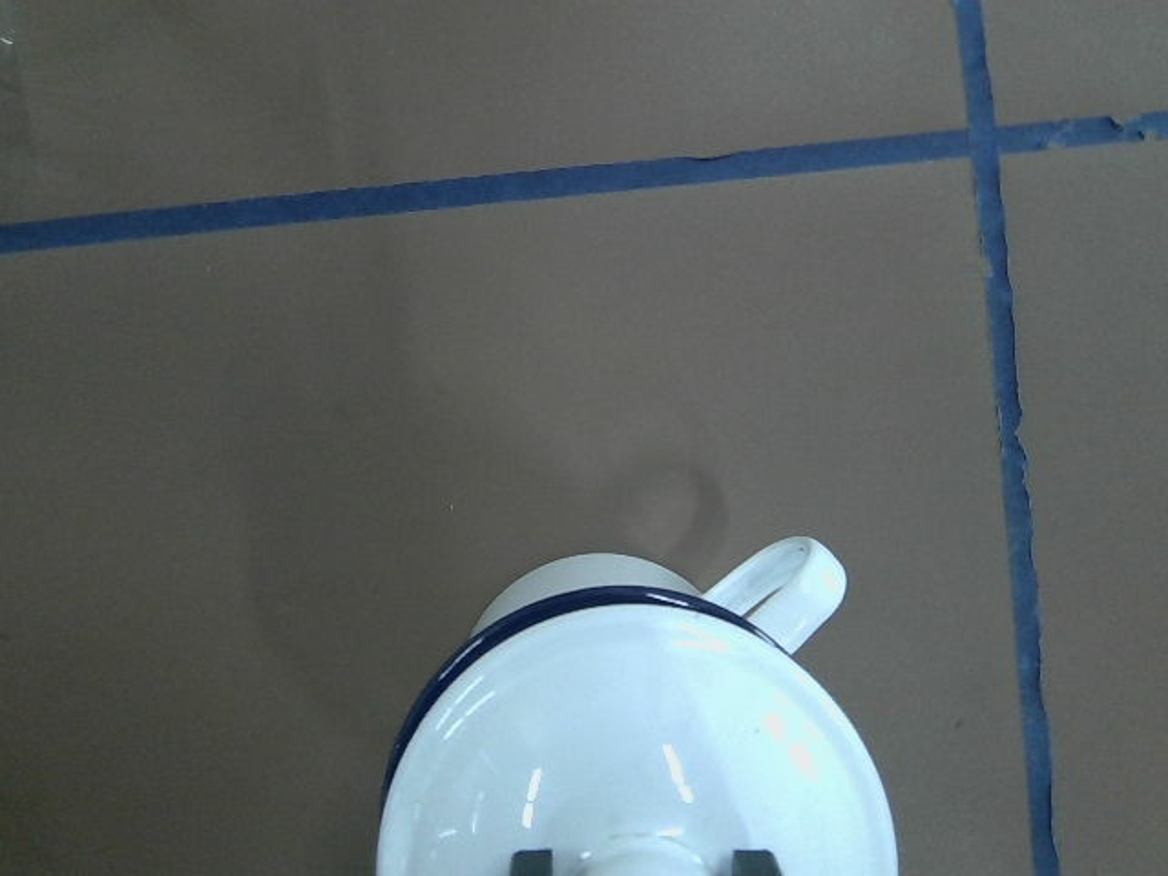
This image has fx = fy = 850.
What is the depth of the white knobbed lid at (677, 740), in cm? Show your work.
Physical size ≈ 9.5 cm
Opposite edges: (409, 740), (858, 740)
Size in pixels = 858 − 409 = 449 px
Distance = focal length × physical size / size in pixels = 850 × 9.5 / 449 = 18.0 cm
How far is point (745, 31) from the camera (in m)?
0.288
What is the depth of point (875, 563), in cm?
29.4
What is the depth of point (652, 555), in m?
0.292
